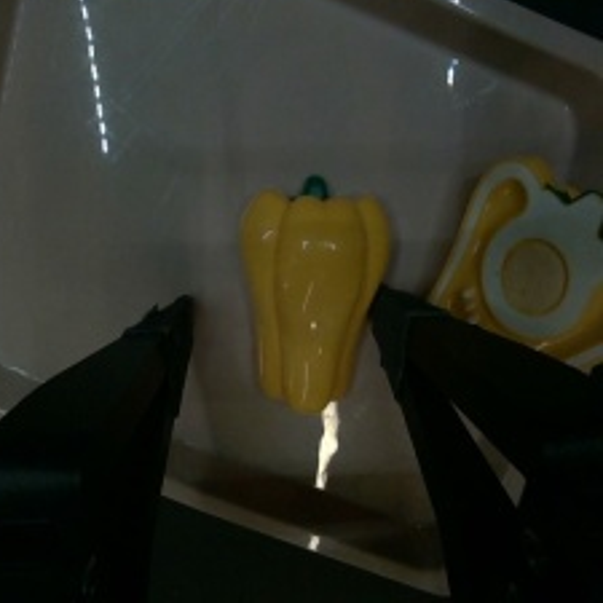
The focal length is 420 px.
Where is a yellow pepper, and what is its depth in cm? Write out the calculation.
Pixel: (314, 288)
Endpoints: (253, 302), (371, 302)
Size in the image = 371 - 253 = 118 px
Physical size ≈ 4.1 cm
Depth = focal length · physical size / size in the image = 420 · 4.1 / 118 = 14.6 cm
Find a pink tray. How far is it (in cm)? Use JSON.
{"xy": [159, 159], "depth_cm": 15.6}
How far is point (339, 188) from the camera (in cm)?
15.2
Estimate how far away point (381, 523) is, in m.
0.174
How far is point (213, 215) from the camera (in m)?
0.158
